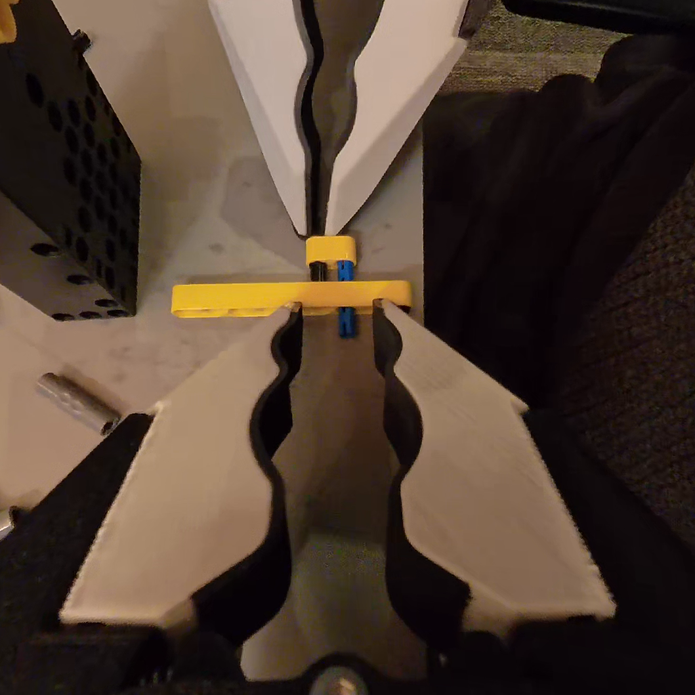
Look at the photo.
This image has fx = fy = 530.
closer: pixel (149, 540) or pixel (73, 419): Pixel (149, 540).
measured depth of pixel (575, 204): 270 millimetres.
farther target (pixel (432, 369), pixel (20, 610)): Pixel (432, 369).
